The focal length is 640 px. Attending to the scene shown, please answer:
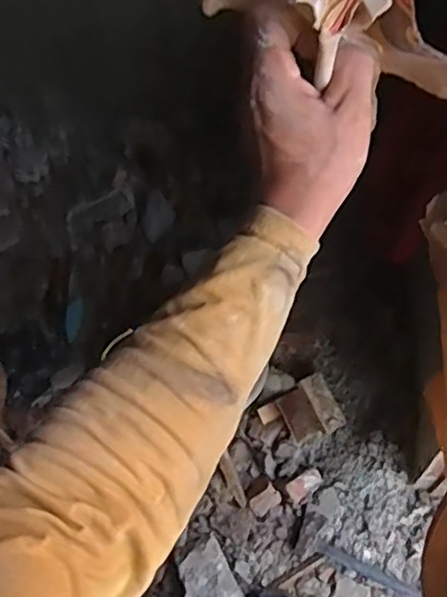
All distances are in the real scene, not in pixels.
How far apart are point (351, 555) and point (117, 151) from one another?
1121 millimetres

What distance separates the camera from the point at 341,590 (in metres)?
1.220

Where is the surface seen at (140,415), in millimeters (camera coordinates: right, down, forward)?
(-41, 59, 340)

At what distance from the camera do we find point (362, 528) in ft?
4.128

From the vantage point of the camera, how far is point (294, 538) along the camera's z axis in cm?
125.7

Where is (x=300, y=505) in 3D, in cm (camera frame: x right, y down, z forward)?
(15.6, 40.6, 127.4)

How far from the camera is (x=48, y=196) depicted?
5.741 ft

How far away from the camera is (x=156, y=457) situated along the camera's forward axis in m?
0.344

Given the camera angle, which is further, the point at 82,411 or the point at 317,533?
the point at 317,533

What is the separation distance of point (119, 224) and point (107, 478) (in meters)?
1.357

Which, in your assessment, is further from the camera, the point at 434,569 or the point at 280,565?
the point at 280,565

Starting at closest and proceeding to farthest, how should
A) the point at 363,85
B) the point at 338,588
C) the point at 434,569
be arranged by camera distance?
the point at 363,85 < the point at 434,569 < the point at 338,588

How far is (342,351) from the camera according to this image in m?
1.415

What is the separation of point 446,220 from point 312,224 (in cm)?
24.9

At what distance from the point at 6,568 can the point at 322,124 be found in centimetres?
25.2

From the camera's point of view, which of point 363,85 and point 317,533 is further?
point 317,533

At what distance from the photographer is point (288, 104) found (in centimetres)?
32.4

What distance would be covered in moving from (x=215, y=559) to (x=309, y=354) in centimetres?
45.0

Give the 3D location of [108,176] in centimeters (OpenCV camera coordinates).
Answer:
(-28.9, -31.5, 169.7)

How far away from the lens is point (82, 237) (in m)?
1.651

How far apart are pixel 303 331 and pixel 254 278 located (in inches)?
42.52

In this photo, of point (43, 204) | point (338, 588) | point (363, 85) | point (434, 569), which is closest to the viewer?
point (363, 85)

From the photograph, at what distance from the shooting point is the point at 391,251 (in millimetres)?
1341
